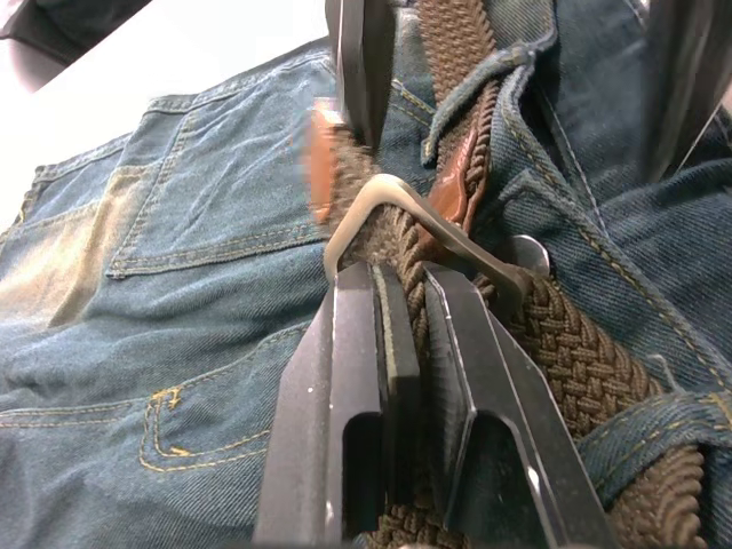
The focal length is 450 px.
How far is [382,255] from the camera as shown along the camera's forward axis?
0.328 ft

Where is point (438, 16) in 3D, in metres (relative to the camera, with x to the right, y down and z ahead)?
(0.031, -0.106, 0.184)

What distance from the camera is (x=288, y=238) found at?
0.699 feet

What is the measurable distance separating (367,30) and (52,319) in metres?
0.277

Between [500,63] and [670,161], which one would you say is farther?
[500,63]

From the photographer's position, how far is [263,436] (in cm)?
15.6

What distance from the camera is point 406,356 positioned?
2.57 inches

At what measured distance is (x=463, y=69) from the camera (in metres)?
0.155

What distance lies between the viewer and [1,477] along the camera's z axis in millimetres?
218

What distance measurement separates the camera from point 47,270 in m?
0.335

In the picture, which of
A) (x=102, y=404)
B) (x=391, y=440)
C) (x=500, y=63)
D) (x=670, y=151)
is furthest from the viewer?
(x=102, y=404)

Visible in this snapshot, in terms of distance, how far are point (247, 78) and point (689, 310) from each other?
31.9 centimetres

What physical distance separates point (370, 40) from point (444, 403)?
9.8cm

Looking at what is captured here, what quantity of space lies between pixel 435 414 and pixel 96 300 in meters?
0.264

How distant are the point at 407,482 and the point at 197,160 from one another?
11.38 inches

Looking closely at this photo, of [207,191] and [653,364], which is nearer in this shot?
[653,364]

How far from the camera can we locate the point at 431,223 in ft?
0.309

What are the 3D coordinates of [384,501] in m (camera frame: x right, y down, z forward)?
(0.003, 0.032, 0.062)

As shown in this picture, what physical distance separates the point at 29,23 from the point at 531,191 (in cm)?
96.0

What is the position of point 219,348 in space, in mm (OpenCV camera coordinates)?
(-62, 33, 192)

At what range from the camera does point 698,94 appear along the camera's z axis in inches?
3.71

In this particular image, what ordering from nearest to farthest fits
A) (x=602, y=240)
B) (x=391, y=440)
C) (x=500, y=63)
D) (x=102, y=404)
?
(x=391, y=440), (x=602, y=240), (x=500, y=63), (x=102, y=404)

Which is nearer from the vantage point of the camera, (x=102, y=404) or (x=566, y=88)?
(x=566, y=88)
